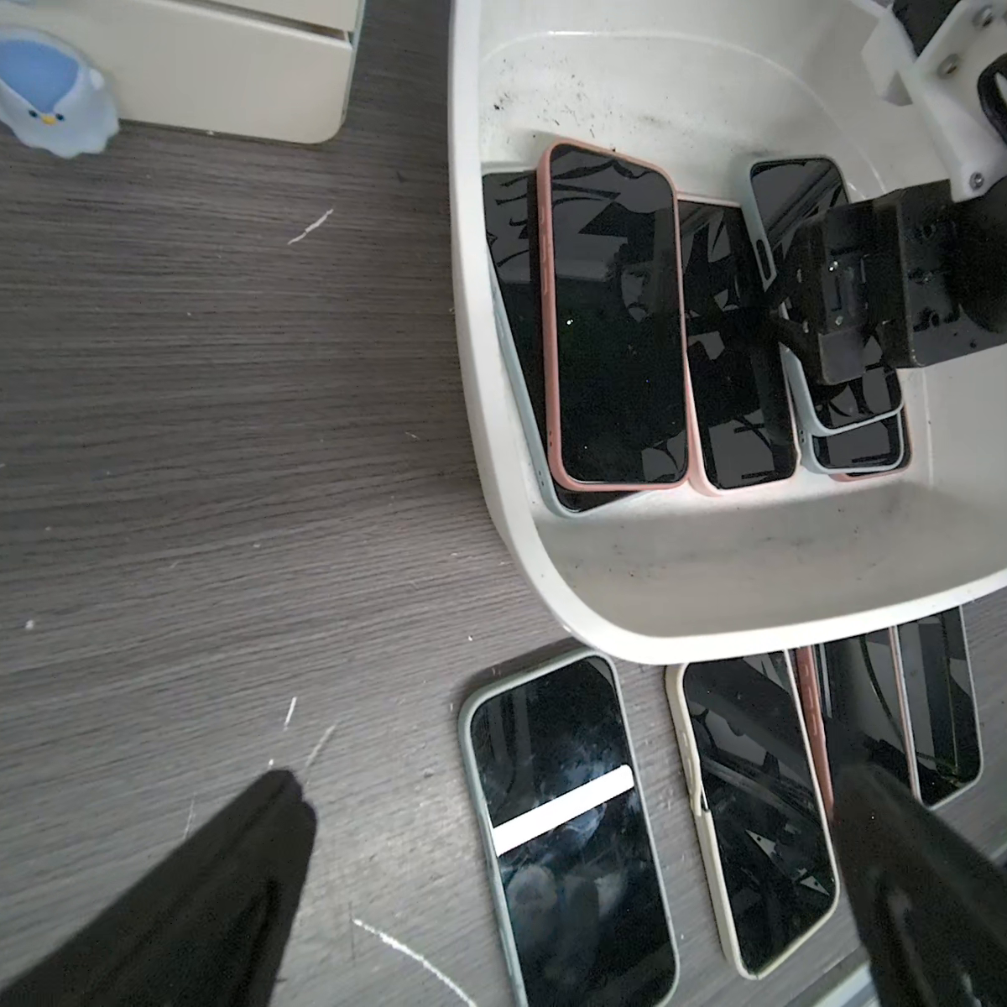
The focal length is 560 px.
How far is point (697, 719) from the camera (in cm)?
27.5
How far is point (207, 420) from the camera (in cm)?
19.9
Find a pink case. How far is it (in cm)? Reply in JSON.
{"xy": [543, 173], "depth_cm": 24.9}
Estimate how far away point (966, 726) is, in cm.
37.6
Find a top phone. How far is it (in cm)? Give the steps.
Location: (610, 221)
Edges: (606, 151), (622, 489)
Size in the image = √((622 − 606)² + (489 − 151)²) = 338 px
Actual size ≈ 14.9 cm
Depth = focal length × actual size / size in the image = 560 × 14.9 / 338 = 24.7 cm
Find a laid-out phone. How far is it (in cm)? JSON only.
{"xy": [582, 910], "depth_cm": 23.9}
